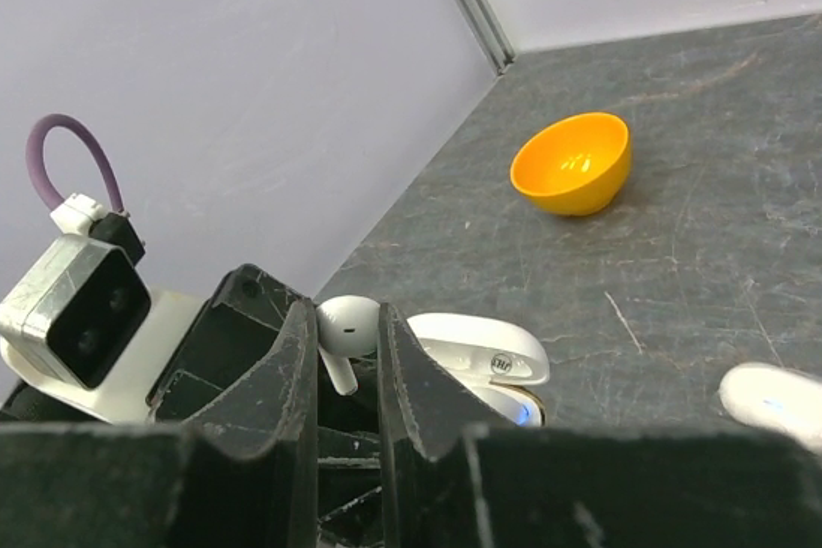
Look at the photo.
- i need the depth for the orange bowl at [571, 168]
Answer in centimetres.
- 57.4 centimetres
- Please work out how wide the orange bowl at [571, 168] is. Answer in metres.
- 0.110 metres
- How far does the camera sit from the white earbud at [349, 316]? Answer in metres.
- 0.145 metres
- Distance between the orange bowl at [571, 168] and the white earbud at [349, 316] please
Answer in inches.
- 19.1 inches
